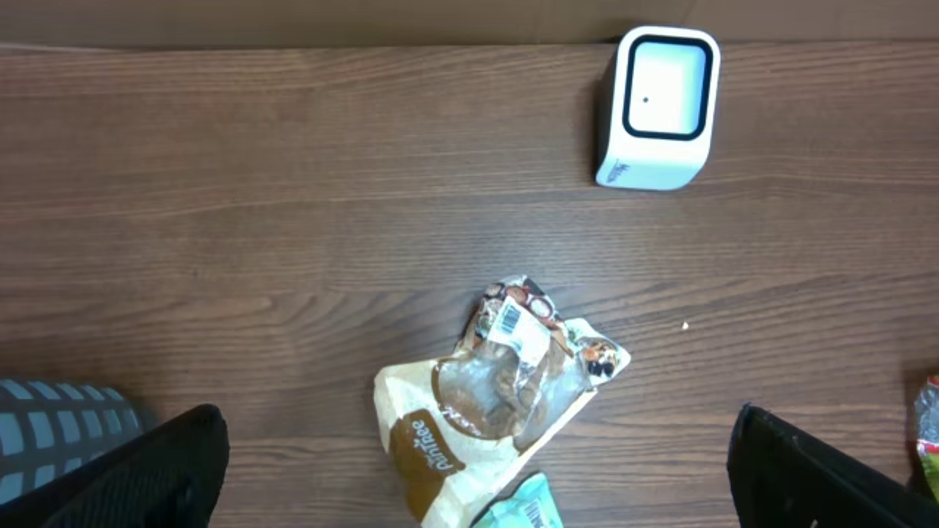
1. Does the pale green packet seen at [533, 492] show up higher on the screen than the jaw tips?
no
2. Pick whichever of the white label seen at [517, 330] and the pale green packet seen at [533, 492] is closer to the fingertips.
white label
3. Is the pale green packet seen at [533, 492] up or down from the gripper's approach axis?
down
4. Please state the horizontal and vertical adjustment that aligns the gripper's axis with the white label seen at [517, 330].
right 37 mm and down 143 mm
